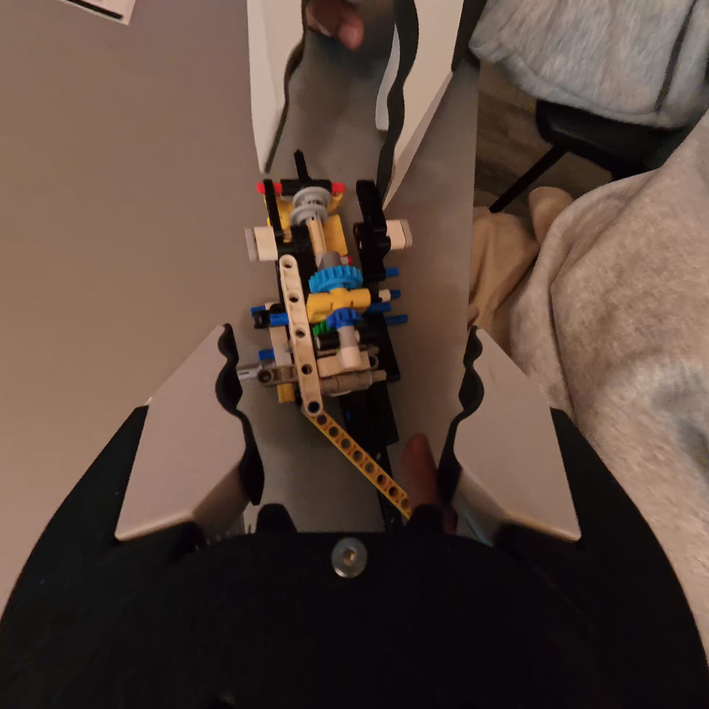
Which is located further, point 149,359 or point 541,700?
point 149,359

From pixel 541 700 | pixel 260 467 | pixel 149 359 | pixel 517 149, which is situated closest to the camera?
pixel 541 700

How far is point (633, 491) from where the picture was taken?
5.69 inches

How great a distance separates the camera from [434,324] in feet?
0.627

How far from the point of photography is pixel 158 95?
170mm

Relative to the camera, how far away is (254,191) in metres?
0.176

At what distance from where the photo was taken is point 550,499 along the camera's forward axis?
6.3 cm

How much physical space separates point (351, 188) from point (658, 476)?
228mm

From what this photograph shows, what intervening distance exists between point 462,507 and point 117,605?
0.068m

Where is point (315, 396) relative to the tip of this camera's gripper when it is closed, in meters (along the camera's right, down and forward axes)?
(-0.016, 0.032, -0.029)

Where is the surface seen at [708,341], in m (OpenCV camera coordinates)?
(0.155, -0.006, 0.130)

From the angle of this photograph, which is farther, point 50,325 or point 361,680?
point 50,325

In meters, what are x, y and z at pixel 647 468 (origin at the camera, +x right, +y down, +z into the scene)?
(0.141, 0.055, 0.144)

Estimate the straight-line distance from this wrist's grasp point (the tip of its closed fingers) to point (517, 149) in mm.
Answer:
1571

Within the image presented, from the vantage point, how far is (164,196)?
161 millimetres

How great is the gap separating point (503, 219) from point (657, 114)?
145 mm

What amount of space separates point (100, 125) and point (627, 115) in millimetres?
391

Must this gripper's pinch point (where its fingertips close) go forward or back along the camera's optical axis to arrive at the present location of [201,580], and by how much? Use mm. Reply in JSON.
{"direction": "back", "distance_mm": 105}

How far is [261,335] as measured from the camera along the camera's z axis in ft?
0.529

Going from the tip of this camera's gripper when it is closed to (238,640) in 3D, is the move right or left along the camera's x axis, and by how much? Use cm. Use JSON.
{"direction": "left", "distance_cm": 1.6}

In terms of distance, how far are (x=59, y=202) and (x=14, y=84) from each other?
0.224 ft

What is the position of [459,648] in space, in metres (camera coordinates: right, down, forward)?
(0.014, 0.040, 0.041)

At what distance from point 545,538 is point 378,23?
1.090ft

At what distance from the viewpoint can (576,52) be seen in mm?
217

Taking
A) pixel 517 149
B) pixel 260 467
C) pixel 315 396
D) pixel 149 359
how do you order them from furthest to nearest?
pixel 517 149
pixel 149 359
pixel 315 396
pixel 260 467

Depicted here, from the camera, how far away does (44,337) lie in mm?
135
